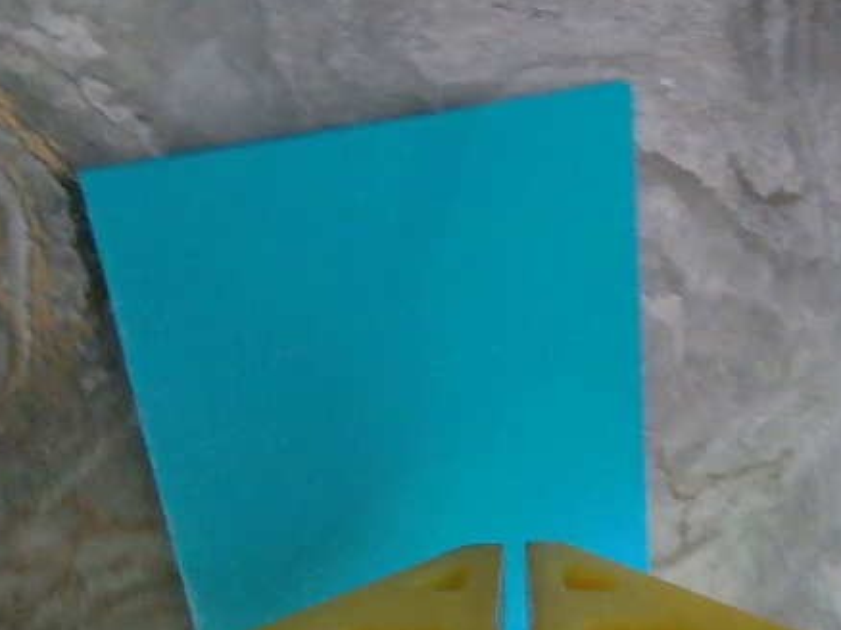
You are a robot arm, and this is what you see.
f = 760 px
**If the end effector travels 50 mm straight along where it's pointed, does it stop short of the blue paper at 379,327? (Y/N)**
N

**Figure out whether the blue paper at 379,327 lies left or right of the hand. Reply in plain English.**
left

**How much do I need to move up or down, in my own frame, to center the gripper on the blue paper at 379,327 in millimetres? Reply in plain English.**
Approximately 23 mm up.

